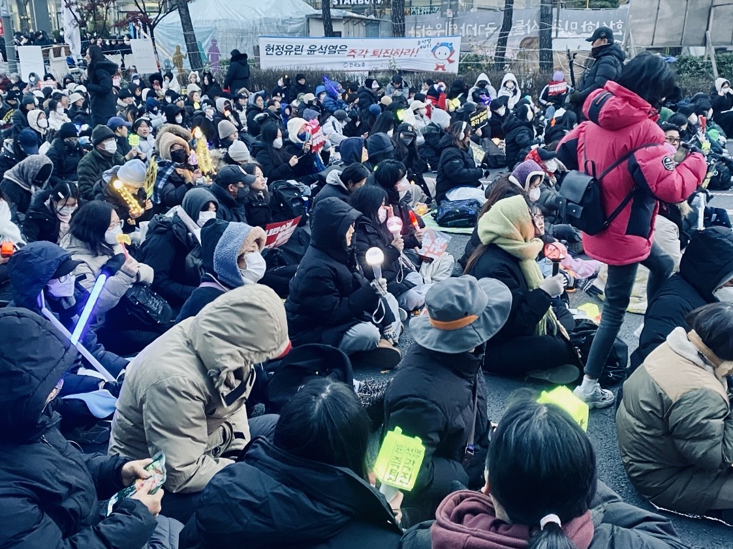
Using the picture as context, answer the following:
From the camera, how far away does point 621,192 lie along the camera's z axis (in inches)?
156

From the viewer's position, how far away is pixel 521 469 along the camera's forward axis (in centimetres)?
161

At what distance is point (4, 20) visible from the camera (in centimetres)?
2117

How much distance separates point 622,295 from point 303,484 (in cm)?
270

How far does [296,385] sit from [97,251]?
2037 mm

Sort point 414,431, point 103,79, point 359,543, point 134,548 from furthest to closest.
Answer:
point 103,79 → point 414,431 → point 134,548 → point 359,543

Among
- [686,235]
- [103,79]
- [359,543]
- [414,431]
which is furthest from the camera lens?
[103,79]

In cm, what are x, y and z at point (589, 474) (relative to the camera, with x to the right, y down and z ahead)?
(53, 47, 163)

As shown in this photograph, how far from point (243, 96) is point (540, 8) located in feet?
27.5

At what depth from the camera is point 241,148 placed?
772 centimetres

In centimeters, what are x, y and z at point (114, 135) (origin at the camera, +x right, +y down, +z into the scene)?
(-291, -161, 788)

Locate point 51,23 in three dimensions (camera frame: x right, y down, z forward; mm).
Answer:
(-21544, -17161, 46479)

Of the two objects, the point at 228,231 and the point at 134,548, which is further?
the point at 228,231

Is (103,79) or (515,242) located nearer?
(515,242)

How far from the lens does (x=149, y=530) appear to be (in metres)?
2.35

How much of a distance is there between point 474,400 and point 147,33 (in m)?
26.0

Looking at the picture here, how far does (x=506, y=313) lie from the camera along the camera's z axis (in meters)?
3.07

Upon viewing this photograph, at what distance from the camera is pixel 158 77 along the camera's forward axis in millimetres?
18526

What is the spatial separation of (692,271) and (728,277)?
0.62 ft

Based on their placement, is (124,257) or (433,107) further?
(433,107)

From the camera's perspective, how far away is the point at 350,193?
239 inches

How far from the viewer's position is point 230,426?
304 centimetres

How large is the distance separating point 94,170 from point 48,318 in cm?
400
